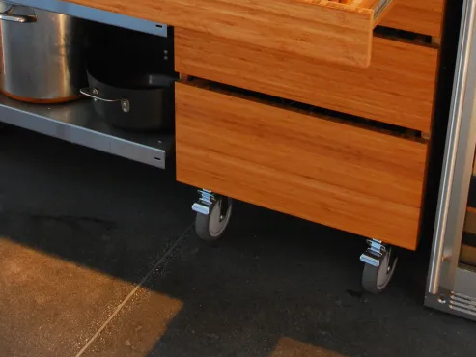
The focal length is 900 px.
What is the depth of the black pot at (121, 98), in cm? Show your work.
Edges: (80, 92), (173, 93)
True size ~ 23.9 cm
Apparent size = sqrt((173 - 80)**2 + (93 - 92)**2) = 93 px
Distance = focal length * true size / apparent size = 900 * 23.9 / 93 = 231.3 cm
